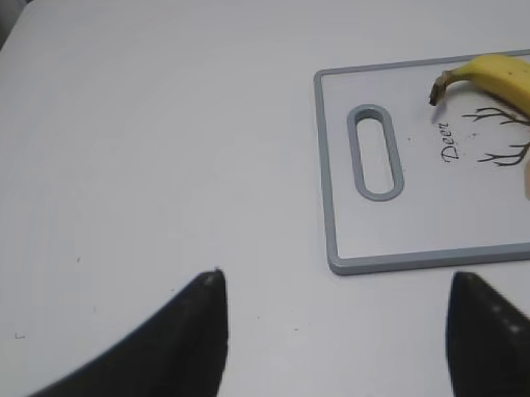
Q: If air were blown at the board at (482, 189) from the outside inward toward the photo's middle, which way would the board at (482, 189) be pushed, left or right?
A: Left.
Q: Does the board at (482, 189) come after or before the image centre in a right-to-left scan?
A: Before.
